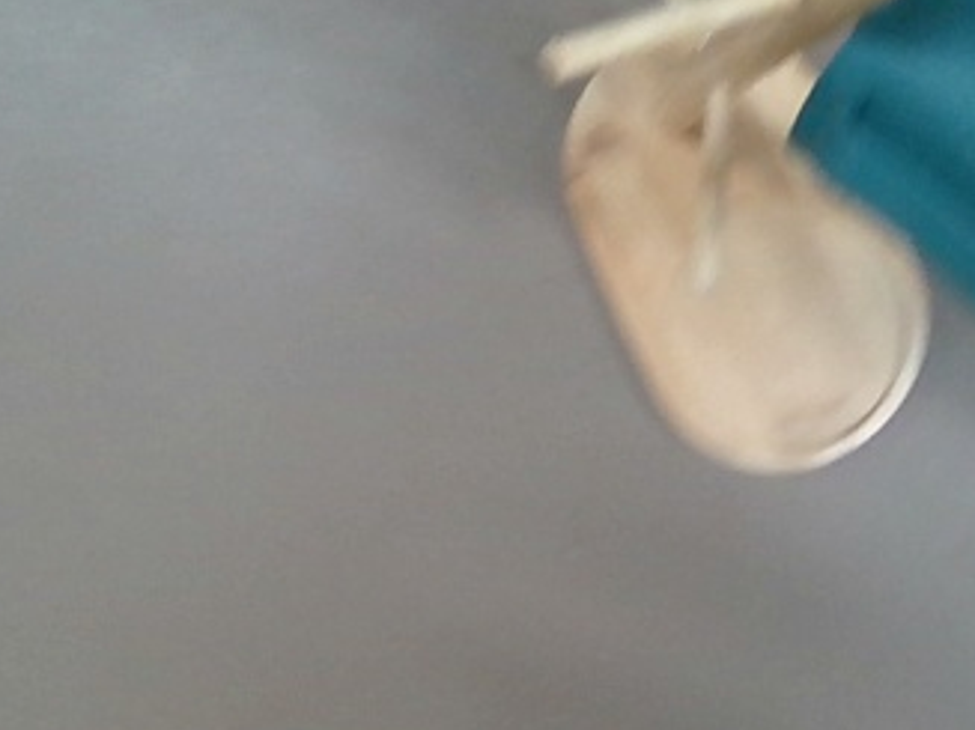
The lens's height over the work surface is 548 millimetres.
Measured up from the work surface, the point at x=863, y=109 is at 238 millimetres.
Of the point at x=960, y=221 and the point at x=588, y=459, the point at x=960, y=221 is higher.
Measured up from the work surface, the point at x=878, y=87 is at 241 millimetres.
